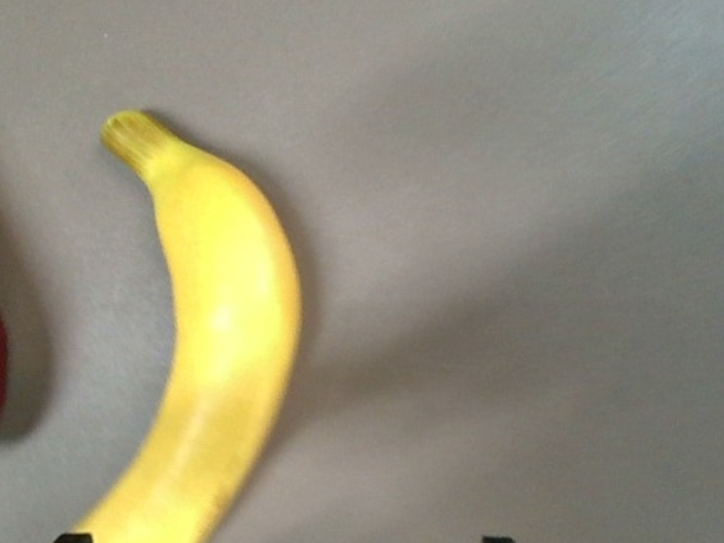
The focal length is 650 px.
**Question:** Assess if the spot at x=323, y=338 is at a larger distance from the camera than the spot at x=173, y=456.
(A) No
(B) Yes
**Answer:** B

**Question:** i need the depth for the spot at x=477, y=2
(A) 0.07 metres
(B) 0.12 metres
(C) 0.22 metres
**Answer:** C

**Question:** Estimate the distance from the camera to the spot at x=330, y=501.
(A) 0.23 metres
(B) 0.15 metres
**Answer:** A

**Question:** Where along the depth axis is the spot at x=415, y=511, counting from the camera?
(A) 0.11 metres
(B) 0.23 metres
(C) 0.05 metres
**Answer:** B

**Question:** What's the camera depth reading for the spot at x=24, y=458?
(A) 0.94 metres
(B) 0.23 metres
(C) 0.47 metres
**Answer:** B

